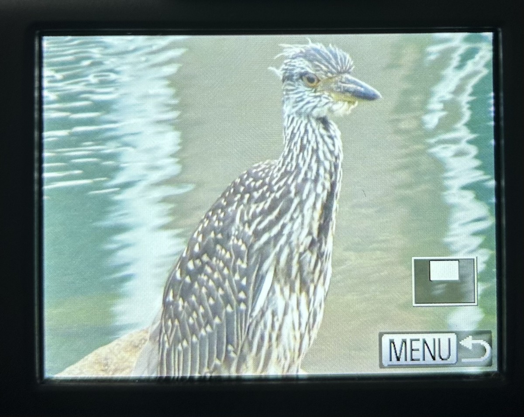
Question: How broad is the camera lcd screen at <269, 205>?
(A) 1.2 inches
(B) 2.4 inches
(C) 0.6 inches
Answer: (B) 2.4 inches

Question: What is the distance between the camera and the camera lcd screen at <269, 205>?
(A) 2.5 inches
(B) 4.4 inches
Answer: (B) 4.4 inches

